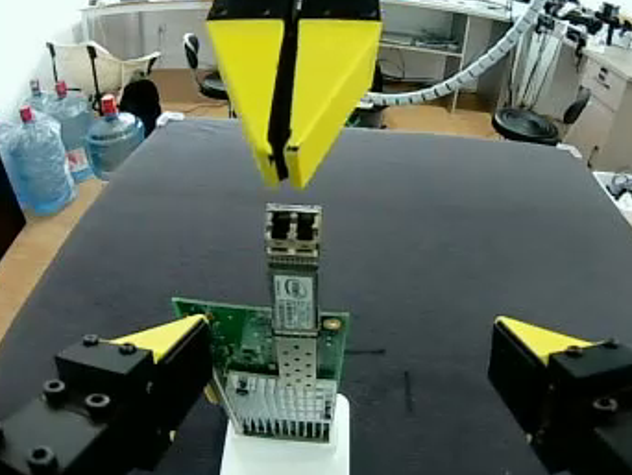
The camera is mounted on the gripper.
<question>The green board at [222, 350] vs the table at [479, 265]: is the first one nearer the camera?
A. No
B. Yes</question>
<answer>B</answer>
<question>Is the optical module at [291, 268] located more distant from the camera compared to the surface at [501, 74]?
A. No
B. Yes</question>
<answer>A</answer>
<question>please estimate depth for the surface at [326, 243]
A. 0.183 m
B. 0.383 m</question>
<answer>B</answer>
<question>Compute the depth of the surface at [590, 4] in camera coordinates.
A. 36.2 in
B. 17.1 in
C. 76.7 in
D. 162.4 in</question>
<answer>C</answer>
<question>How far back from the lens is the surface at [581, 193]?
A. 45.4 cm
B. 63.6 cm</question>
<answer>A</answer>
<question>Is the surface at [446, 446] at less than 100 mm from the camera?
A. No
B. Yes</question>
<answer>A</answer>
